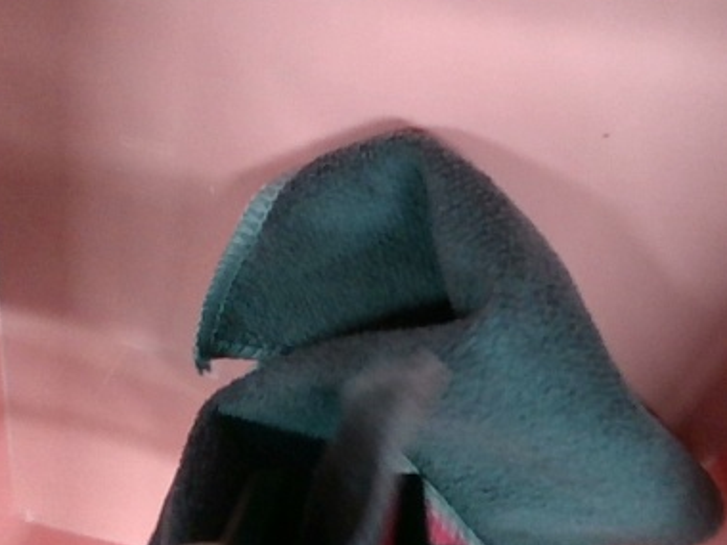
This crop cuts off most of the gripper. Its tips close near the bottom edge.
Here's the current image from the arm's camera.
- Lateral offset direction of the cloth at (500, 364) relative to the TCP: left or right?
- right
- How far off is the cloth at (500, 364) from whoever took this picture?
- 15.6 centimeters
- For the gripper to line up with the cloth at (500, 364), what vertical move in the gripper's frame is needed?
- up 3.6 centimeters
